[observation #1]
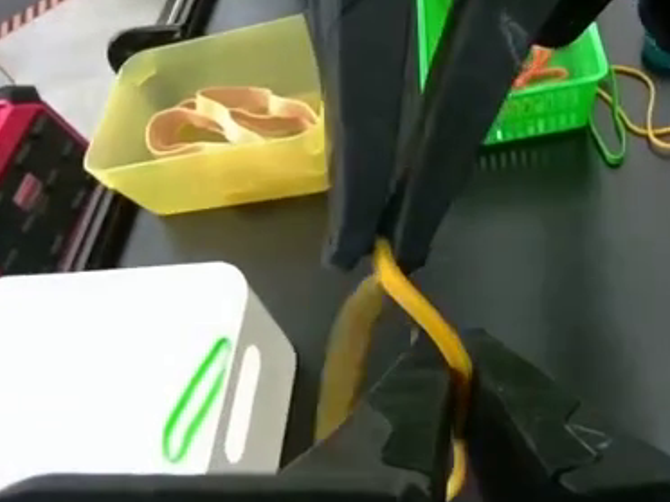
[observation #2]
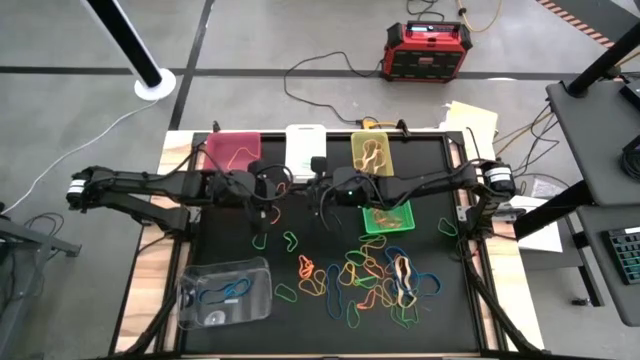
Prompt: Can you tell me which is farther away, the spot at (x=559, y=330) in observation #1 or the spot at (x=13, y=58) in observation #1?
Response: The spot at (x=13, y=58) in observation #1.

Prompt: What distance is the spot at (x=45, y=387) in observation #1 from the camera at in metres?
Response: 0.402 metres.

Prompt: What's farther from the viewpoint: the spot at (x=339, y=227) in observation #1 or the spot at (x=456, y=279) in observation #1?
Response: The spot at (x=456, y=279) in observation #1.

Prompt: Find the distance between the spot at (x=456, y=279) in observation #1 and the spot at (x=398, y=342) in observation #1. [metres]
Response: 0.053 metres.

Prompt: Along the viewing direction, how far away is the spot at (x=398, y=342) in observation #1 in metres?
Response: 0.349 metres.

